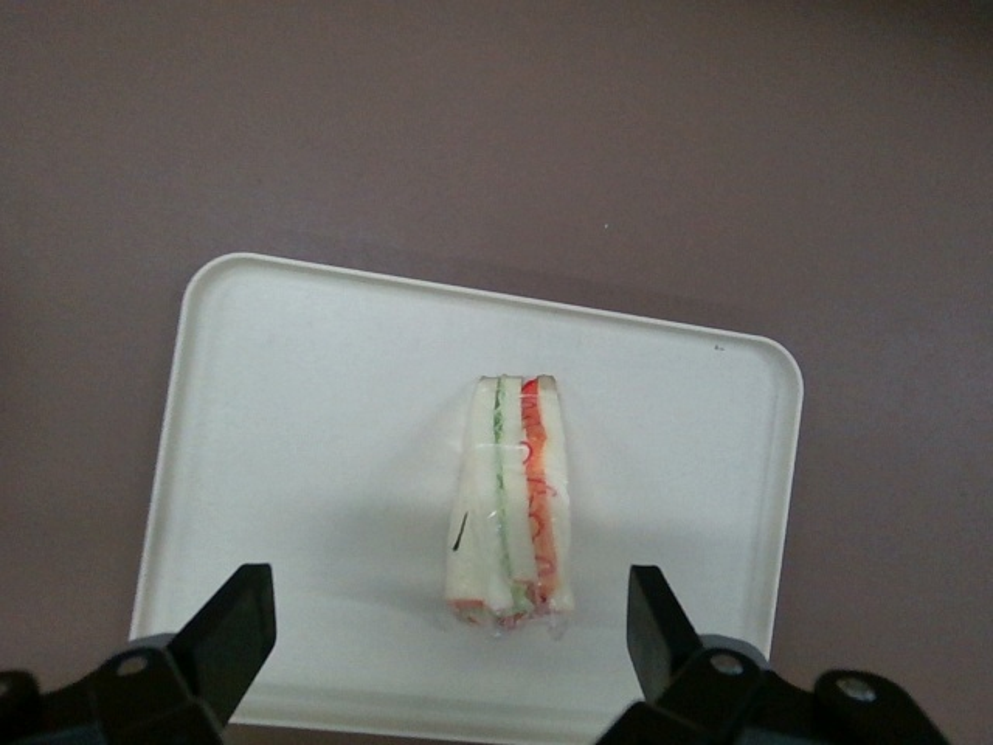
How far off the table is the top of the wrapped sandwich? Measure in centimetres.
5.4 cm.
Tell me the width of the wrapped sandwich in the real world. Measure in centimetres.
6.4 cm.
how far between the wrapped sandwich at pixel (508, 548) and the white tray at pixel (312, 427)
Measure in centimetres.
13.5 cm.
